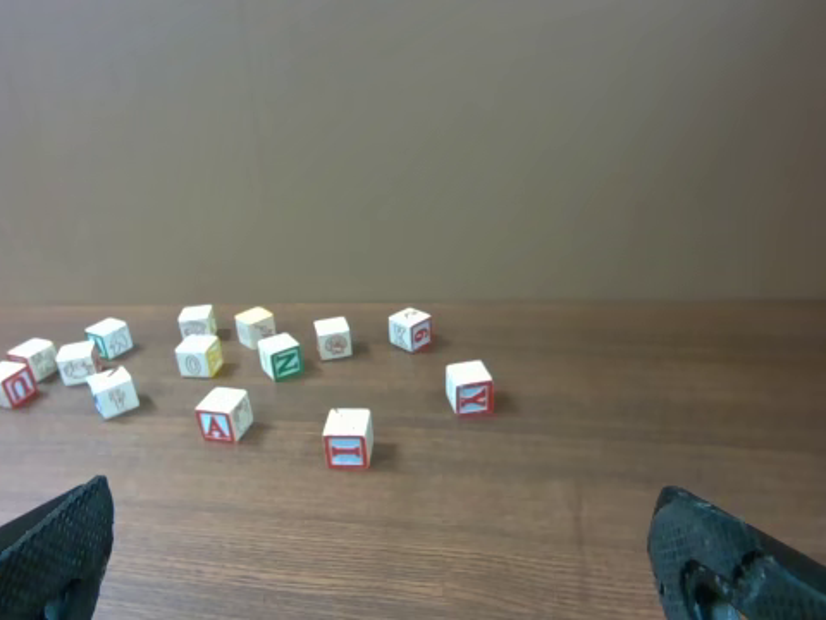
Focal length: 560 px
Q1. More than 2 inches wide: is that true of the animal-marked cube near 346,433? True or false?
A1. false

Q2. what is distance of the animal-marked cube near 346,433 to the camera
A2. 14.8 inches, roughly.

